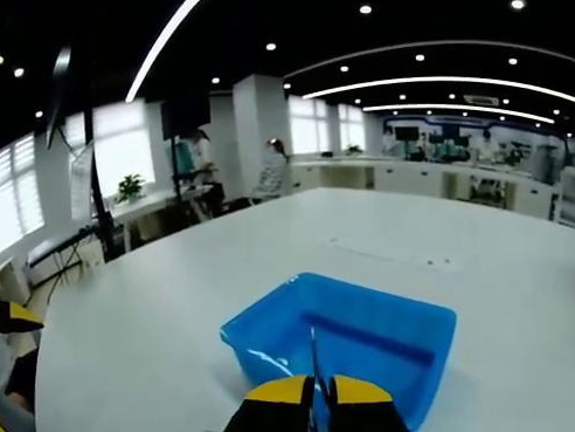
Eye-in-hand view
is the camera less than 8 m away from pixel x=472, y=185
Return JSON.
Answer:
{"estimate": true}
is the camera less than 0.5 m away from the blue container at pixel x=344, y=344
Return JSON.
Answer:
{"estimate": true}
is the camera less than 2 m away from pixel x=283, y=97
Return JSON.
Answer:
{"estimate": false}
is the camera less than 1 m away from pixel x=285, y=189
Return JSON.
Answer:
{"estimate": false}
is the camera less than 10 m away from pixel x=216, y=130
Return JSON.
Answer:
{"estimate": true}
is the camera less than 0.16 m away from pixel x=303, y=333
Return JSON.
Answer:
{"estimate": false}
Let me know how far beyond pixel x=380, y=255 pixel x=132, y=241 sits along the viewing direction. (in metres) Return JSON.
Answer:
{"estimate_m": 1.56}
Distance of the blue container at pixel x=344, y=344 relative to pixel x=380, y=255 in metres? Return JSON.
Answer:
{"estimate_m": 0.22}
